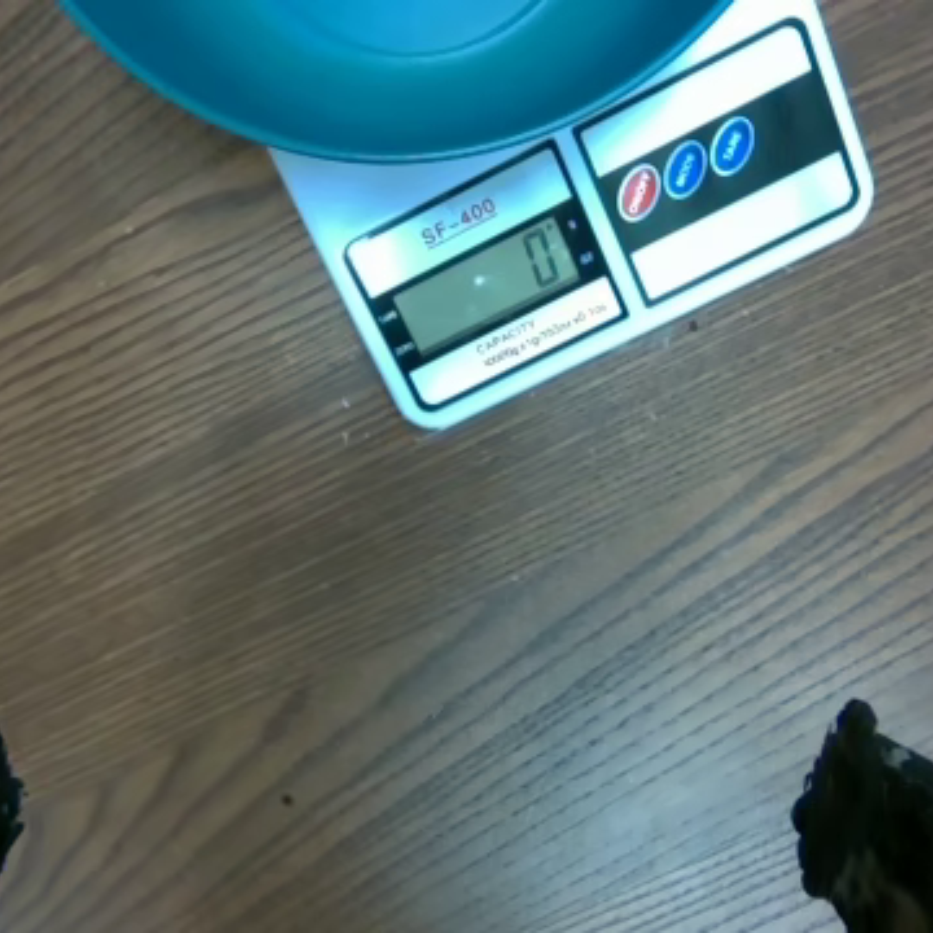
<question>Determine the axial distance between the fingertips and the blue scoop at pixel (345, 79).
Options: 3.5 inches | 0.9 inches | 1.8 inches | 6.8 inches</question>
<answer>6.8 inches</answer>
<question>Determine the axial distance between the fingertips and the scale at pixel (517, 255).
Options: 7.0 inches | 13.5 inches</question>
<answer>7.0 inches</answer>
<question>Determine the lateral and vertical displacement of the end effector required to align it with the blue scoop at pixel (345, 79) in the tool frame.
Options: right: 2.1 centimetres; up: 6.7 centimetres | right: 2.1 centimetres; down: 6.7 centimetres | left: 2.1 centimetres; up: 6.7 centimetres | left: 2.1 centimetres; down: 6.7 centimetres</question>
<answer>left: 2.1 centimetres; up: 6.7 centimetres</answer>
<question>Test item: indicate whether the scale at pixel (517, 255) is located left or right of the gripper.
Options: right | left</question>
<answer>right</answer>
